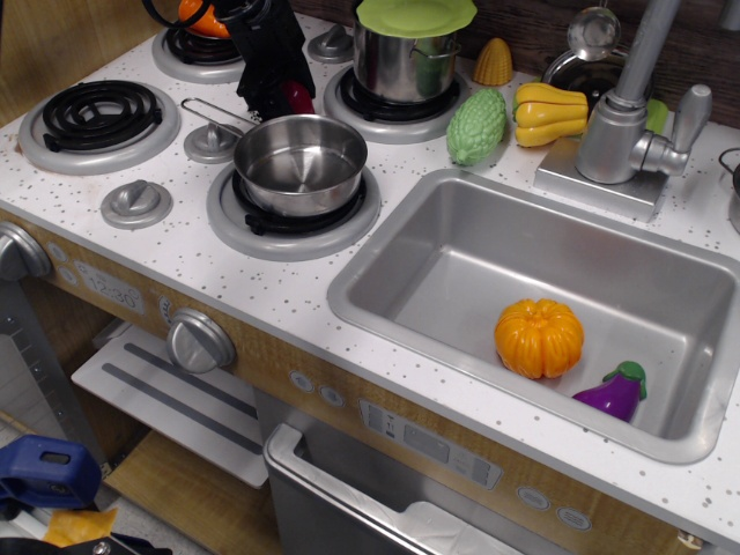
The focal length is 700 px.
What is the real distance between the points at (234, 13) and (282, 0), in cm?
3.8
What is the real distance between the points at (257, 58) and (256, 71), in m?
0.010
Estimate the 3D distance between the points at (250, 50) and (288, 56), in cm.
3.1
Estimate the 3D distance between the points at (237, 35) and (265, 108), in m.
0.058
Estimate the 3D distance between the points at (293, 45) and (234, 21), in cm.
4.7
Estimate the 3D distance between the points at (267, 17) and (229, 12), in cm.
3.1
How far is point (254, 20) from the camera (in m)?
0.524
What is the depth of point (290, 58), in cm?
54.4
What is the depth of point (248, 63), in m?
0.557
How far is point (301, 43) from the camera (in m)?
0.551
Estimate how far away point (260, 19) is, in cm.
52.3
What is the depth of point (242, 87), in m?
0.543
